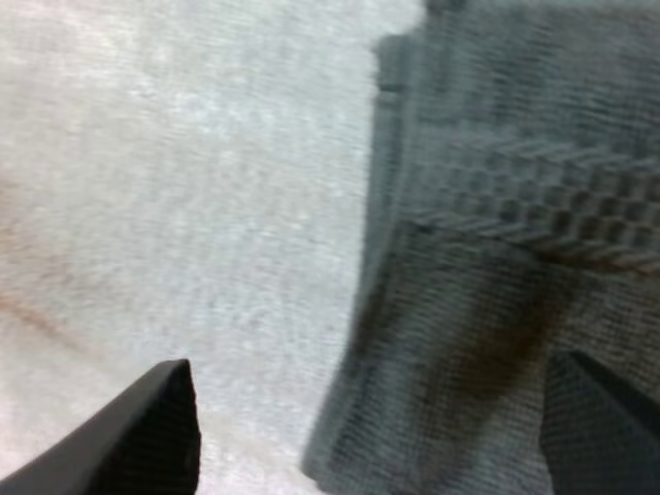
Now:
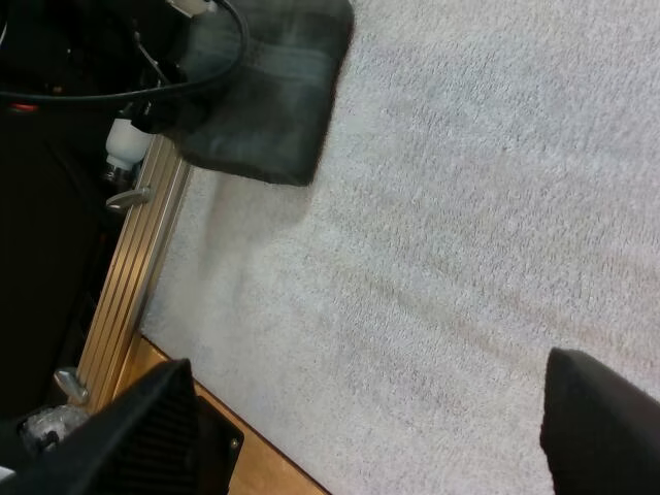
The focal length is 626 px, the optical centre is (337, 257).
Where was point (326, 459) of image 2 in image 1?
out of view
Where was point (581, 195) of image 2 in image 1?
[270, 180]
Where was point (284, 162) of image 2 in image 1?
out of view
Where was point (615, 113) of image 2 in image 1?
[295, 31]
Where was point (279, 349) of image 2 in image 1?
out of view
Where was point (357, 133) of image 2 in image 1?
out of view
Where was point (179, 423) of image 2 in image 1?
on the gripper
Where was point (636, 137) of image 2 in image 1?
[333, 77]
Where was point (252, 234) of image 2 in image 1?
out of view
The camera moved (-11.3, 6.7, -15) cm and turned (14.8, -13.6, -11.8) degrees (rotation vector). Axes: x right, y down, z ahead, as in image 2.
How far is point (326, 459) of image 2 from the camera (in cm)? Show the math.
In image 1: out of view, so can't triangulate
Depth by eye ≈ 47.9 cm
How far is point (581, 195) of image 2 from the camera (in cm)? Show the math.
In image 1: (270, 180)
Lens distortion: small
With the camera's turn undone = (270, 180) rotated by (-14.8, 13.6, 11.8) degrees = (420, 346)
Shift in x = 420 − 581 = -161 px
Pixels from centre = 420 − 337 = 83 px
Depth = (focal length × move right − pixels from centre × move ahead) ÷ shift = (626 × (-11.3) − 83 × (-15)) ÷ (-161) = (-7073.8 − (-1245)) ÷ (-161) = -5828.8 ÷ (-161) = 36.2 cm
